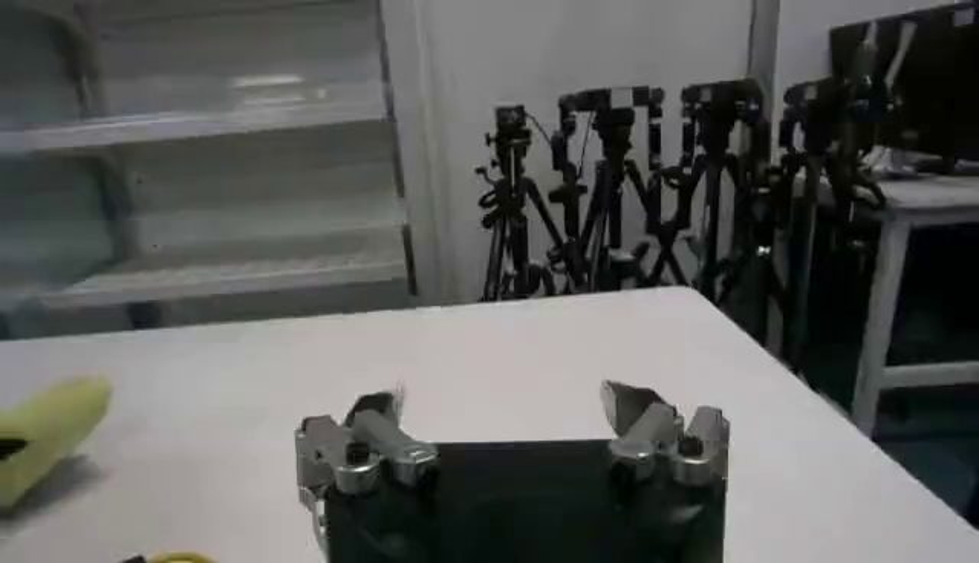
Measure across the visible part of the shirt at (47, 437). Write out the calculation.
Physical span ≈ 5.4 cm
Endpoints: (17, 404), (65, 457)
Apparent span = √((65 − 17)² + (457 − 404)²) = 72 px
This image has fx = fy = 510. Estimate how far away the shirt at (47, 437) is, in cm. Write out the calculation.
Distance from the camera = focal length × physical span / apparent span = 510 × 5.4 / 72 = 38.2 cm
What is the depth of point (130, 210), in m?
1.508
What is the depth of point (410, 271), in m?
1.090
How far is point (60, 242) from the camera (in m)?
1.293
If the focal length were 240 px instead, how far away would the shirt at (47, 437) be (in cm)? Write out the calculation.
Distance from the camera = focal length × physical span / apparent span = 240 × 5.4 / 72 = 18.0 cm
